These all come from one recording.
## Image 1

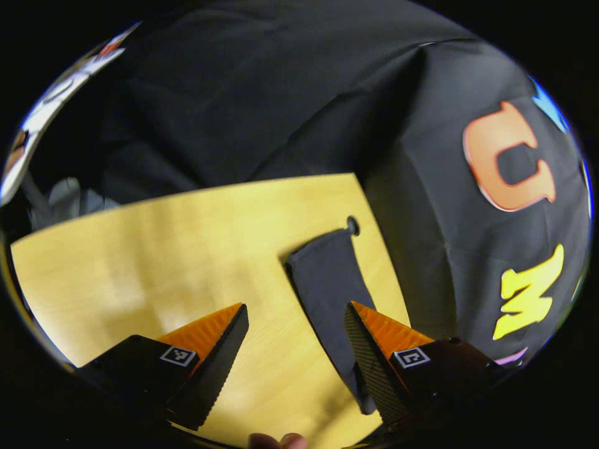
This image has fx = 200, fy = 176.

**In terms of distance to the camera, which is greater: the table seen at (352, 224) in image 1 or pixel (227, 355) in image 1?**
The table seen at (352, 224) in image 1.

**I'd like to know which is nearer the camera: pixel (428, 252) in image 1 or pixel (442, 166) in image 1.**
Pixel (442, 166) in image 1.

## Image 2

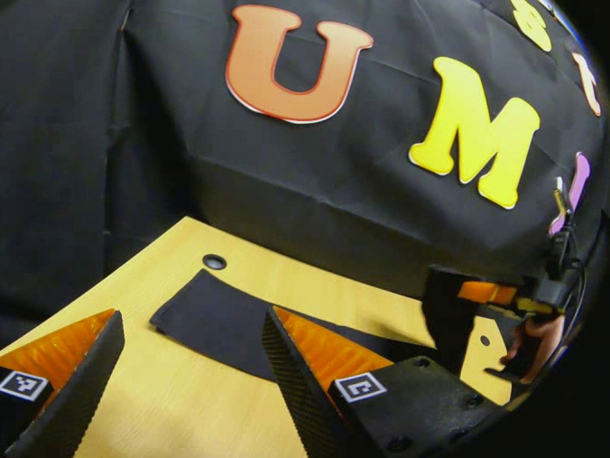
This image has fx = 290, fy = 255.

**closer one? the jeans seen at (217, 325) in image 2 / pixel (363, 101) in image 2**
The jeans seen at (217, 325) in image 2.

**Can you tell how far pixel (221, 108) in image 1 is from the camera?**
Roughly 43.0 cm.

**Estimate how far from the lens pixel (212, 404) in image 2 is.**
Roughly 31.1 cm.

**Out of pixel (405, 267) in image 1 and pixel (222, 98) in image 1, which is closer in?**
Pixel (222, 98) in image 1.

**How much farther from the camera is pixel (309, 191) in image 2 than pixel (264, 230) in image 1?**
36.5 cm.

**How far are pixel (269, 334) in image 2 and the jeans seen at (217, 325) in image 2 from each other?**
Roughly 33.3 cm.

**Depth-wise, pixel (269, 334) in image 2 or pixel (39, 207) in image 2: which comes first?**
Pixel (269, 334) in image 2.

